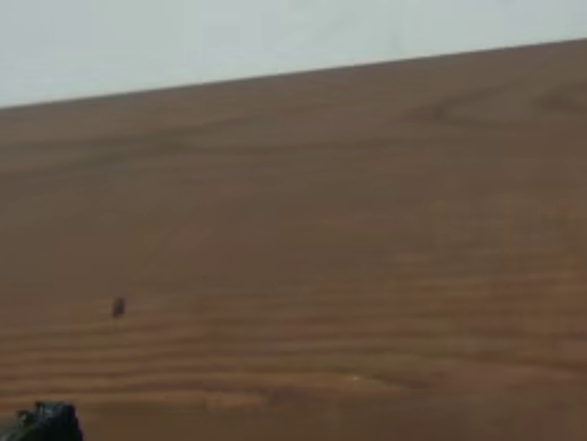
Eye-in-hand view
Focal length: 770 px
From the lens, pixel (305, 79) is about 62.2 cm away.
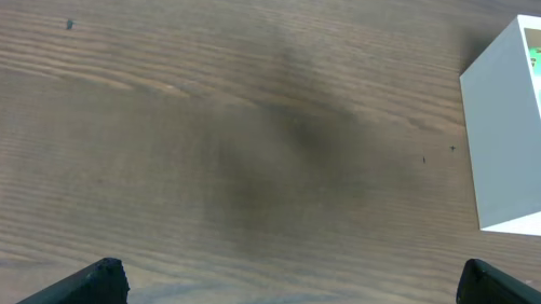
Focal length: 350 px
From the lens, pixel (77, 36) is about 40.7 cm away.
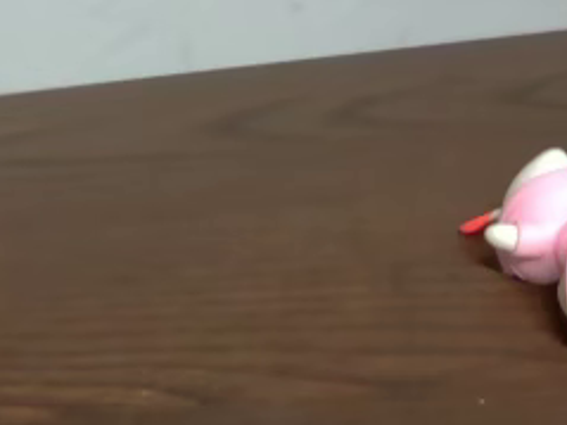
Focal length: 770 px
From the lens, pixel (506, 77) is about 55.2 cm away.
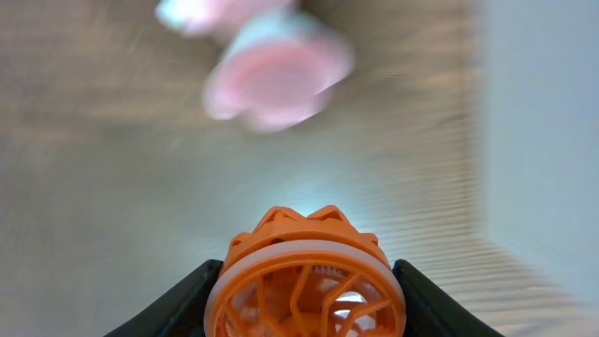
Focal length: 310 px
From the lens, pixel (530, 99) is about 19.5 cm away.
